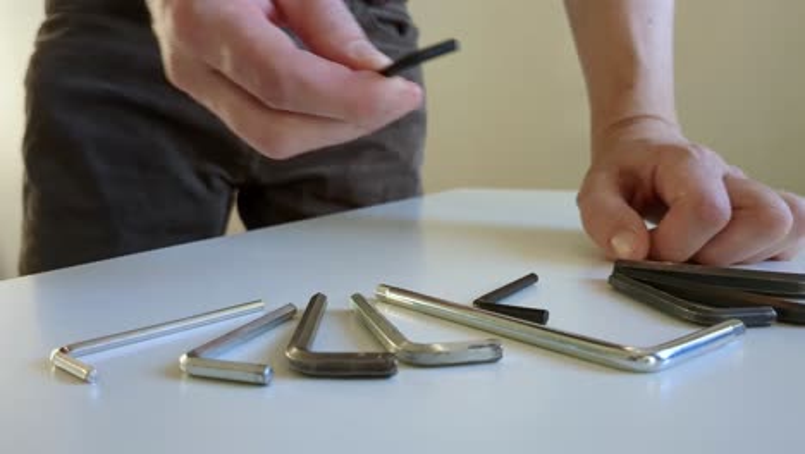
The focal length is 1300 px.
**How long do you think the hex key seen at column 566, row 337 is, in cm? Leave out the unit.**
18.0

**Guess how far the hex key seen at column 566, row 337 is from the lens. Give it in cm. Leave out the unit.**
65.0

